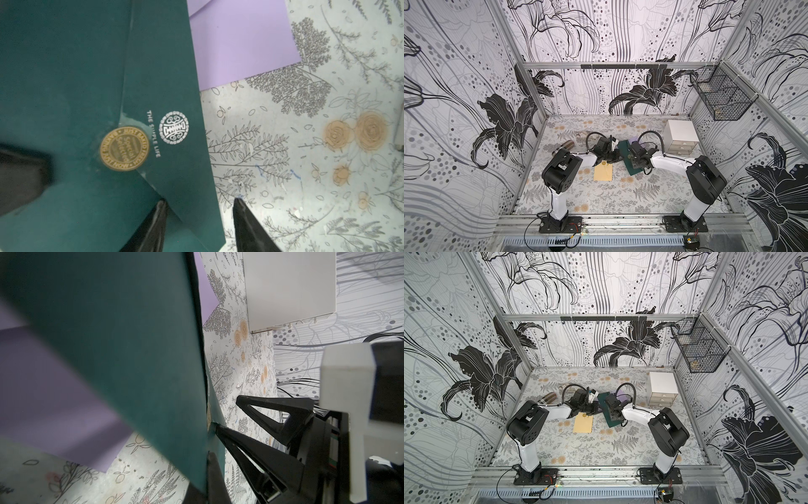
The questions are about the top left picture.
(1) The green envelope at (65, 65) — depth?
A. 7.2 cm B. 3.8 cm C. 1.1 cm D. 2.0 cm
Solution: A. 7.2 cm
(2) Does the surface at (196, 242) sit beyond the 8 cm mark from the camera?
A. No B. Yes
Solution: B. Yes
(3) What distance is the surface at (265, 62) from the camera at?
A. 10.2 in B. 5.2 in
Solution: B. 5.2 in
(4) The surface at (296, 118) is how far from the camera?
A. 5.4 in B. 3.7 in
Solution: A. 5.4 in
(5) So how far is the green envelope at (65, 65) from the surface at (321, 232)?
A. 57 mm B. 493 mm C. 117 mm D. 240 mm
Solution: D. 240 mm
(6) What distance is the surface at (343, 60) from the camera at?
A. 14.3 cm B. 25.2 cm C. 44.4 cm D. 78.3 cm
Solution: A. 14.3 cm
